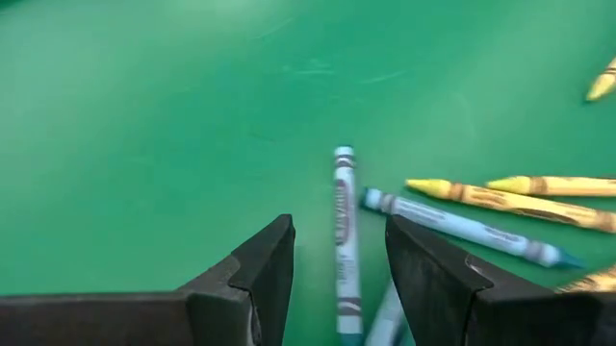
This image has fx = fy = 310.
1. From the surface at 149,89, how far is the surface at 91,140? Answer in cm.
4.0 cm
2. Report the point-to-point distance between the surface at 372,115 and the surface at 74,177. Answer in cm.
15.1 cm
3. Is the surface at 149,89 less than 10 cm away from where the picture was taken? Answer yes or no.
no
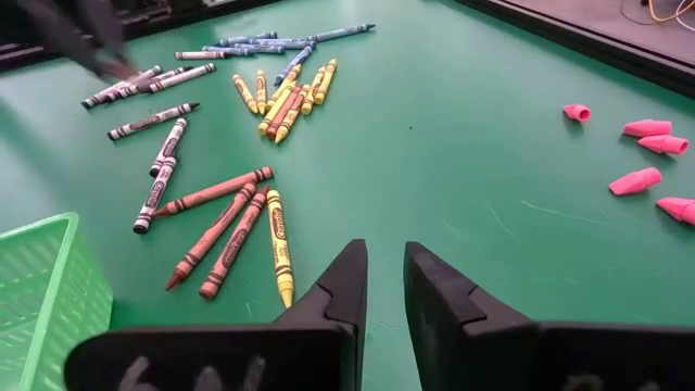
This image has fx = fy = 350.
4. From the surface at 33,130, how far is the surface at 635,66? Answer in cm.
62.8 cm
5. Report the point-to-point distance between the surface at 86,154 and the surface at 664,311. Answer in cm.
45.7 cm
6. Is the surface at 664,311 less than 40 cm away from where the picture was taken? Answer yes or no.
yes
